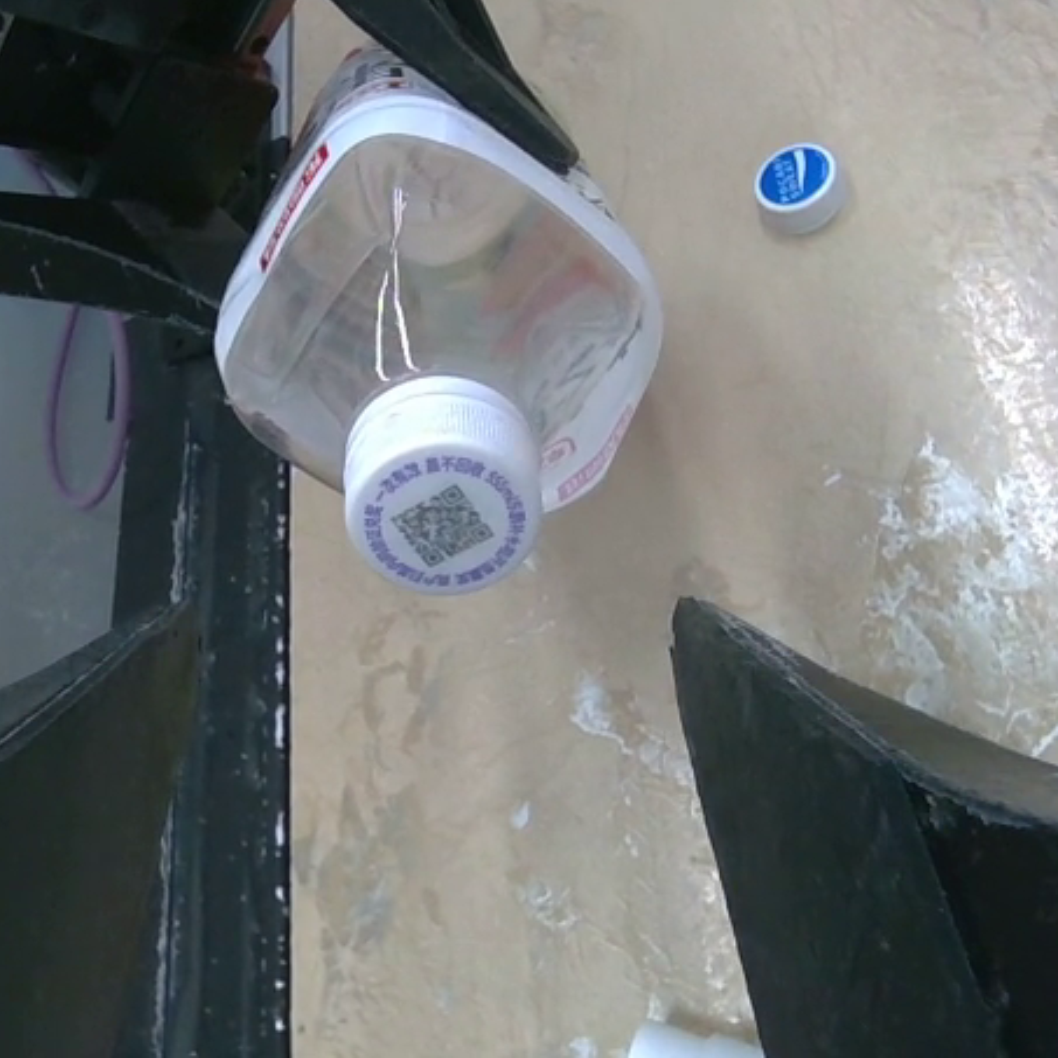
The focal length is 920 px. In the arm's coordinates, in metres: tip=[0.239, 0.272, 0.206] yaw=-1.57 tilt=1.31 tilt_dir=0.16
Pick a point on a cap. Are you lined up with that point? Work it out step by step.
Cap: pixel (442, 489)
Spot straight below the gripper: (430, 622)
Offset right in the image ≈ 0.014 m
Offset up in the image ≈ 0.013 m
Image right, in the arm's axes = (cos(yaw), sin(yaw)) = (cos(-1.57), sin(-1.57)) = (0.001, -1.000)
Image up, in the arm's axes = (-sin(yaw), cos(yaw)) = (1.000, 0.001)
Move = offset right × image right + offset up × image up = 0.014 × (0.001, -1.000) + 0.013 × (1.000, 0.001) = (0.013, -0.014) m
New position = tip + move = (0.239, 0.272) + (0.013, -0.014) = (0.252, 0.258) m
Distance to move = √(0.013² + (-0.014)²) = 0.019 m
Lined up (within 0.02 m)? 0.019 < 0.02, so yes
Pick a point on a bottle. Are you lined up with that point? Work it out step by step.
Bottle: pixel (444, 265)
Spot straight below the gripper: (430, 622)
Offset right in the image ≈ 0.009 m
Offset up in the image ≈ 0.059 m
Image right, in the arm's axes = (cos(yaw), sin(yaw)) = (cos(-1.57), sin(-1.57)) = (0.001, -1.000)
Image up, in the arm's axes = (-sin(yaw), cos(yaw)) = (1.000, 0.001)
Move = offset right × image right + offset up × image up = 0.009 × (0.001, -1.000) + 0.059 × (1.000, 0.001) = (0.059, -0.009) m
New position = tip + move = (0.239, 0.272) + (0.059, -0.009) = (0.298, 0.263) m
Distance to move = √(0.059² + (-0.009)²) = 0.060 m
Lined up (within 0.02 m)? 0.060 ≥ 0.02, so no
